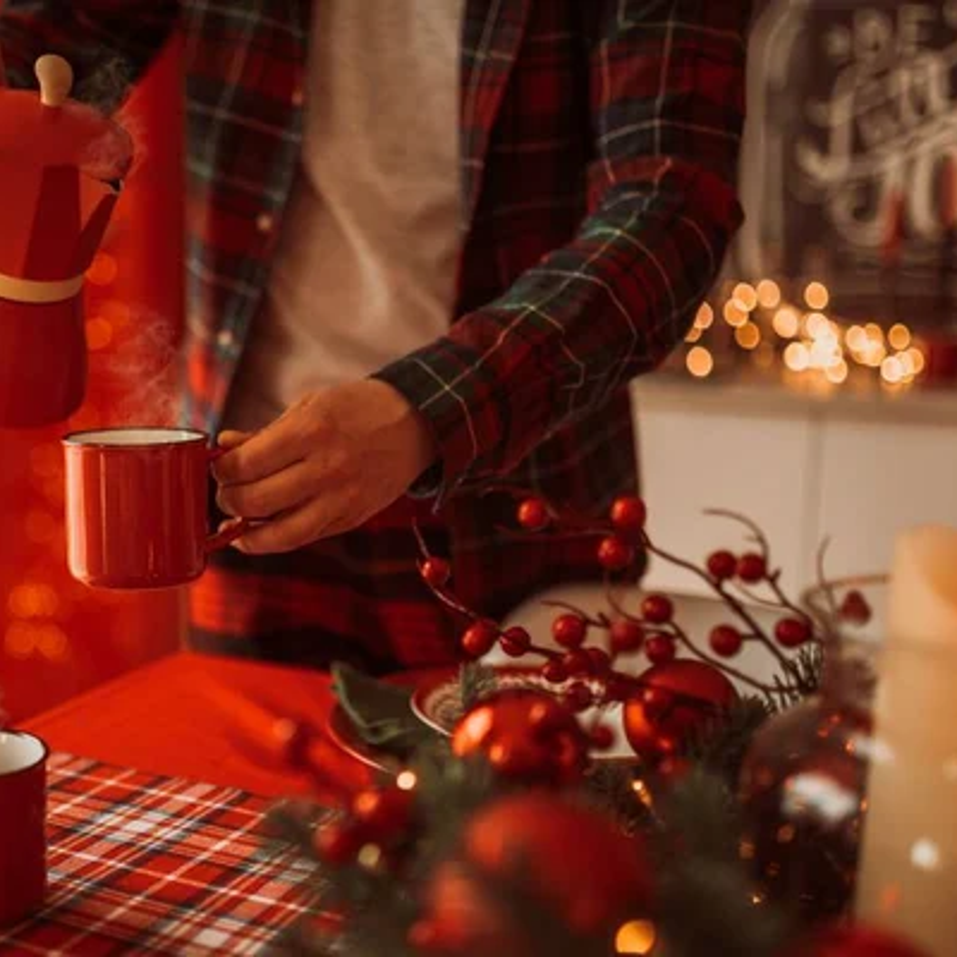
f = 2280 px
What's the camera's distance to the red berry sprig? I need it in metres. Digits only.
1.32
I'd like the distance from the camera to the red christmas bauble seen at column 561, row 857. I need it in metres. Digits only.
0.87
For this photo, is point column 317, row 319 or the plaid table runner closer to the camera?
plaid table runner
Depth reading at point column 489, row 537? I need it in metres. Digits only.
1.88
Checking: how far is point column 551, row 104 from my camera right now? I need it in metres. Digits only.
1.83
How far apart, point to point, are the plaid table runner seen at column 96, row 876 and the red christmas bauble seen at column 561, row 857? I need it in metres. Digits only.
0.45
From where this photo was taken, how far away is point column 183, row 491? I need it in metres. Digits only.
1.33
